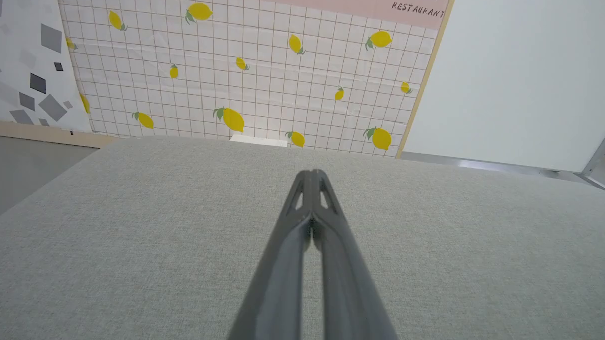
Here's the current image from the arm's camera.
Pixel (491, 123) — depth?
115.1 cm
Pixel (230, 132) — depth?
98.2 cm
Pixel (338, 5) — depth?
76.0 cm
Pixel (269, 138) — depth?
99.7 cm
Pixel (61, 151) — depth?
98.0 cm
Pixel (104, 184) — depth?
31.7 cm
